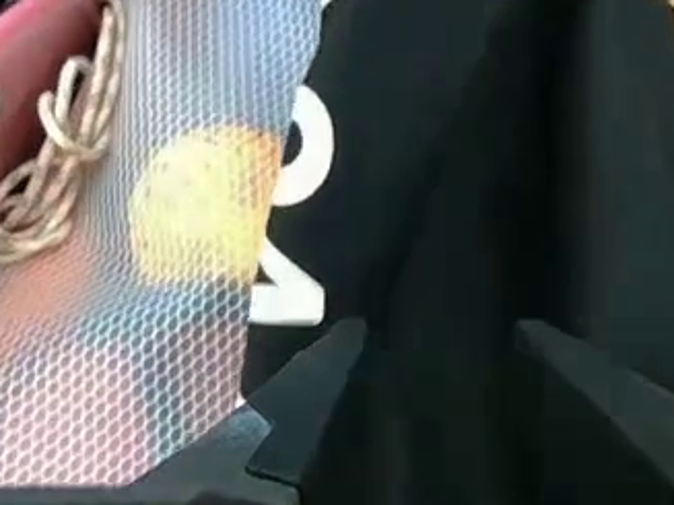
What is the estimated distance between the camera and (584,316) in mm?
140

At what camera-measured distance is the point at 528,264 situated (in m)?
0.154

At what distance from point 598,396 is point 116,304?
6.62 inches

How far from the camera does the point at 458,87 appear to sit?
13.7cm

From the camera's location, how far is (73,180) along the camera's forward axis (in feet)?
0.755

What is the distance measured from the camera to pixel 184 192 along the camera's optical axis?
0.708 ft

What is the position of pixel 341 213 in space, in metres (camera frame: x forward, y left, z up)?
(0.126, -0.001, 0.007)

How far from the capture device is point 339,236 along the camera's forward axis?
0.126 metres

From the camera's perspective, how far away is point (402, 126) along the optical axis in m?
0.131

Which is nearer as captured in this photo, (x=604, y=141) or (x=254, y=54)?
(x=604, y=141)

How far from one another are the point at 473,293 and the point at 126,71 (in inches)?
5.96

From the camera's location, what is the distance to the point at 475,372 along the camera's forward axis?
152 millimetres

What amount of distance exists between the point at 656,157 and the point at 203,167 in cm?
13.5

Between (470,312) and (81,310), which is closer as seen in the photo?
(470,312)

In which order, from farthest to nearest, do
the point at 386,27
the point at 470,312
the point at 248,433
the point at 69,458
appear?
the point at 69,458, the point at 470,312, the point at 386,27, the point at 248,433

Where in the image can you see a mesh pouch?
(155, 248)

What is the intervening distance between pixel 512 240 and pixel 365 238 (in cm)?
4.4

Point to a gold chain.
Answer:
(48,155)

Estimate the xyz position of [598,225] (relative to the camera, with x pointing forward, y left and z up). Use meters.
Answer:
(0.144, -0.058, 0.006)
